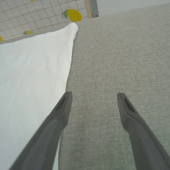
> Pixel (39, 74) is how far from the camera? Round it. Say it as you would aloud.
eighteen centimetres
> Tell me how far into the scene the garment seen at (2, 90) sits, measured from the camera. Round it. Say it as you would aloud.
eighteen centimetres
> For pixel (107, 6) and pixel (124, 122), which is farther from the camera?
pixel (107, 6)
